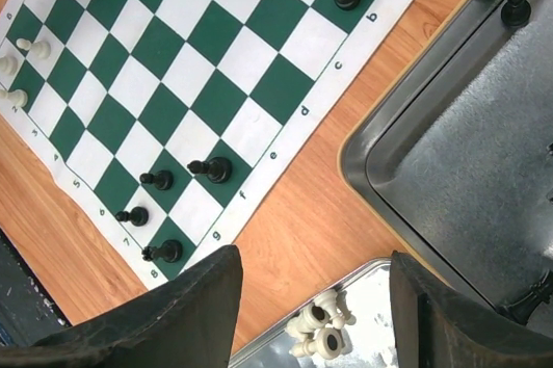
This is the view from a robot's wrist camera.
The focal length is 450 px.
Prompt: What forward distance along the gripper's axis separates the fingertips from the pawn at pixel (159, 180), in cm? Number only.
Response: 14.7

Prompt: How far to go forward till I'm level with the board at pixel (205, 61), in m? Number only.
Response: 0.213

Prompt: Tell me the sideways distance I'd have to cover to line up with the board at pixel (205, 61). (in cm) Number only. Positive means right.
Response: -8.9

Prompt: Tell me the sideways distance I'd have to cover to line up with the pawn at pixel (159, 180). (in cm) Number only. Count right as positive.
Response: -12.4

